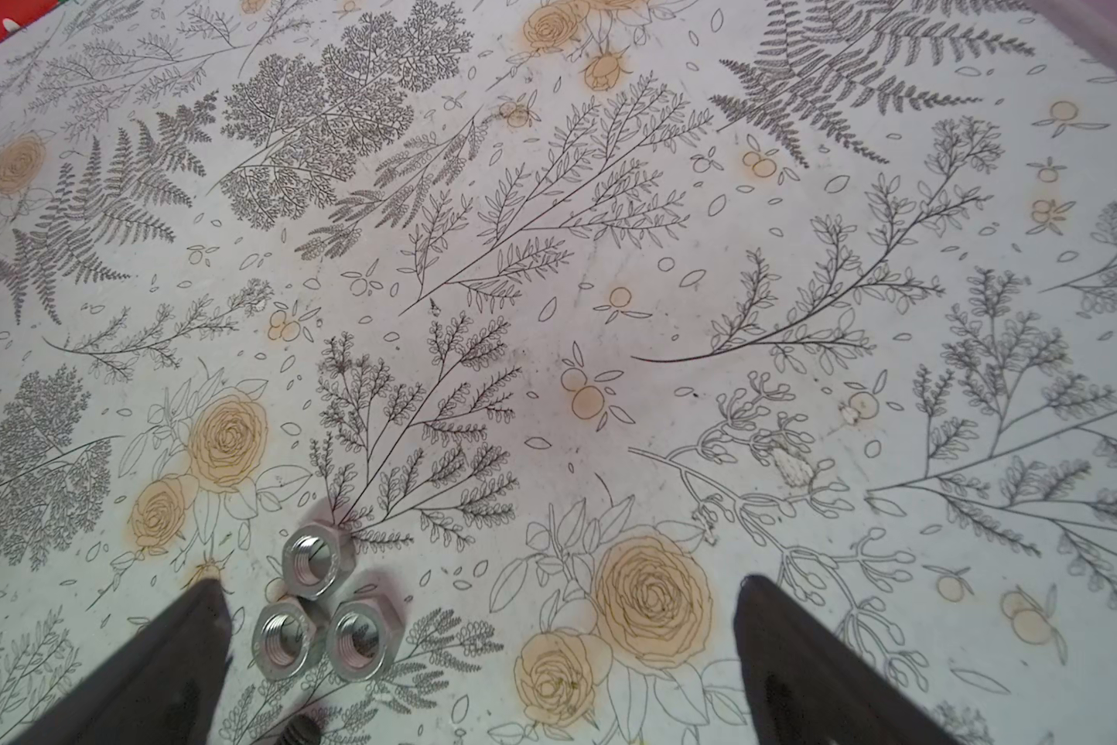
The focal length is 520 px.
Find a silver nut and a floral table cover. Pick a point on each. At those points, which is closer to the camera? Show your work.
Silver nut: at (364, 636), depth ≈ 19.1 cm
Floral table cover: at (561, 220), depth ≈ 23.1 cm
Compare the depths: 19.1 < 23.1
Closer: silver nut
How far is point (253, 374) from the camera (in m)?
0.241
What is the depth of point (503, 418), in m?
0.210
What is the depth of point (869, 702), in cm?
6.6
